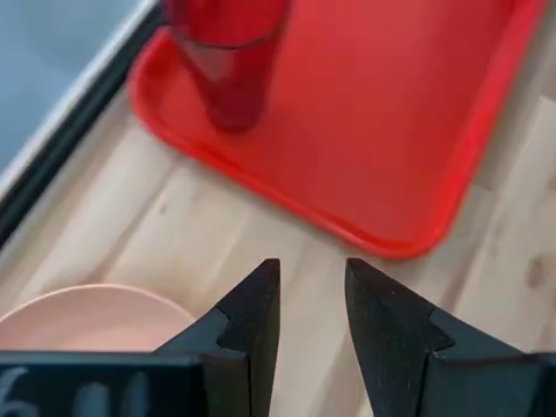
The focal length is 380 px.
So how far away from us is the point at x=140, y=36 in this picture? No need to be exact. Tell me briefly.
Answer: Its depth is about 39 cm.
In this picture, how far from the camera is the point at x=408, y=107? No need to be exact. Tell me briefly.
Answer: 42 cm from the camera.
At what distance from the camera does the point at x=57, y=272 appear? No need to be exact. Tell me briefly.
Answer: The camera is 35 cm from the point at x=57, y=272.
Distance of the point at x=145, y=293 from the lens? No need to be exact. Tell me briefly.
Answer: 32 cm from the camera.
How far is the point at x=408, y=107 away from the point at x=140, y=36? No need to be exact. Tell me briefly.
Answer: Roughly 30 cm.
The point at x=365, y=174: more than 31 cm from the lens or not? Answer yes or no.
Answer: Yes.
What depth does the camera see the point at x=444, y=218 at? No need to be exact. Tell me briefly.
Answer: 37 cm from the camera.
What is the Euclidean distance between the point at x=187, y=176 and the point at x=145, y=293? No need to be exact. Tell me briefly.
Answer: I'd say 12 cm.
